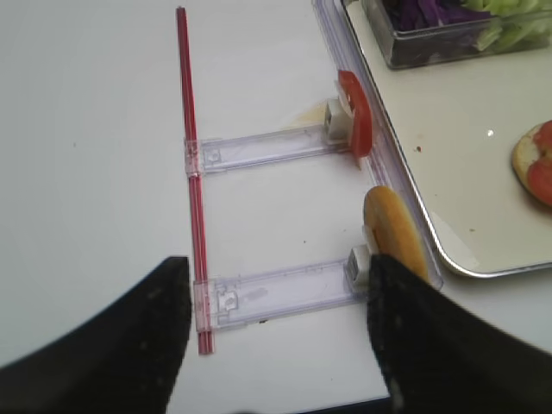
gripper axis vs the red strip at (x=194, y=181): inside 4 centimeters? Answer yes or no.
No
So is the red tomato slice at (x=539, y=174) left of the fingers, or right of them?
From the hand's current position, the red tomato slice at (x=539, y=174) is to the right.
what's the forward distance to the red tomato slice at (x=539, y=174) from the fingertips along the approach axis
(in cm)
To be level with the red tomato slice at (x=539, y=174), the gripper must still advance 22.4 centimeters.
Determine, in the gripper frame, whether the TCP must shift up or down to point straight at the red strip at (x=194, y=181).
For pointing at the red strip at (x=194, y=181), the required vertical shift in the tool frame is down.
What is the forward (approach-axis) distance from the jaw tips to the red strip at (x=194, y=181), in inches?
The gripper's remaining advance to be level with the red strip at (x=194, y=181) is 10.3 inches.
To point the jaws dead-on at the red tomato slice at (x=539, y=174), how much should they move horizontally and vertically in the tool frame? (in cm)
To line the gripper up with the red tomato slice at (x=539, y=174) in its own frame, it should move 21.6 centimeters right and 4.8 centimeters down.
